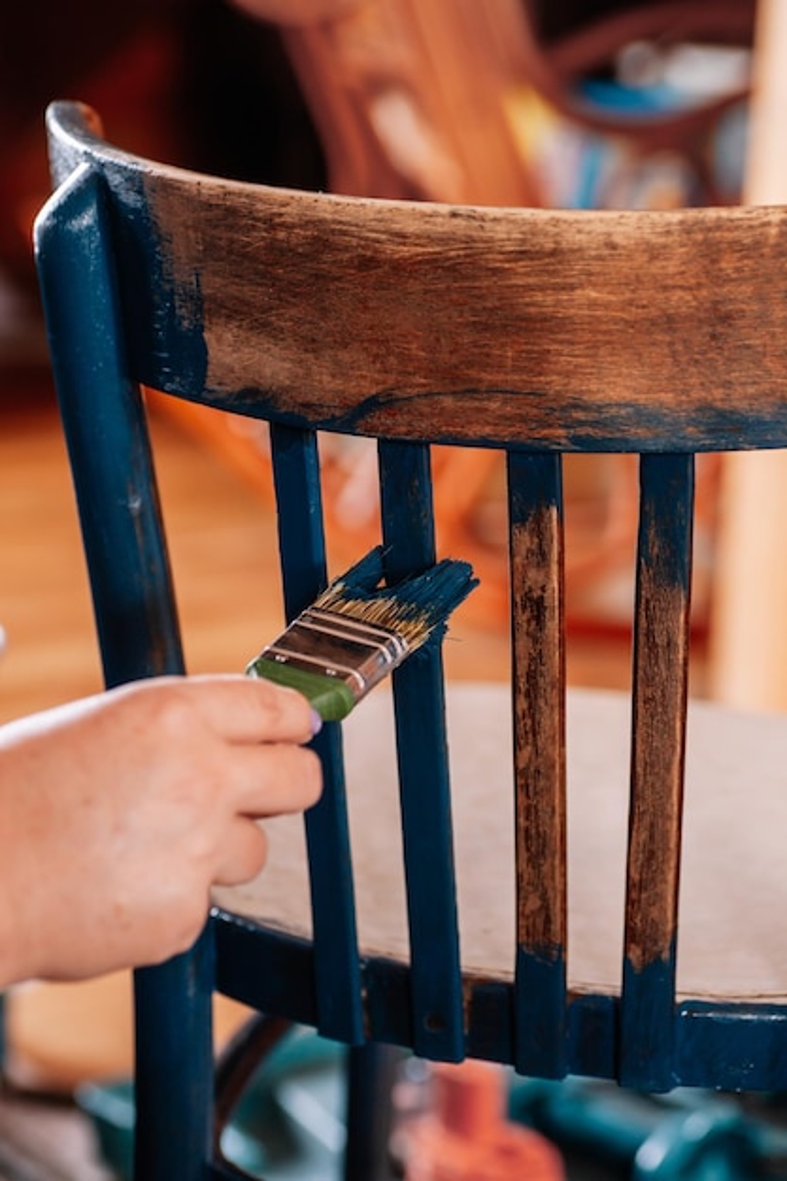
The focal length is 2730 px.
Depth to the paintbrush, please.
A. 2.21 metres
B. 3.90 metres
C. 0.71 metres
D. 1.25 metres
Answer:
D
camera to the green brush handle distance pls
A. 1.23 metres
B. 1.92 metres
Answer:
A
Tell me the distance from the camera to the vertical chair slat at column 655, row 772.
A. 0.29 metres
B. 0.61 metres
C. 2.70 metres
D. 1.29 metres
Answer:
D
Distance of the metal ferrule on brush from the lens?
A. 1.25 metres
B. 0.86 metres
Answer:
A
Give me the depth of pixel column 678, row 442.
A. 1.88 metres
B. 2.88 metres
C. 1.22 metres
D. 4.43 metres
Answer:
C
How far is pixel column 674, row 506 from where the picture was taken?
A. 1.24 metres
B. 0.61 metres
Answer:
A
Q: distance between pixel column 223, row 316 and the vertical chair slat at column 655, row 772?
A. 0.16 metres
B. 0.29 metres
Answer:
B
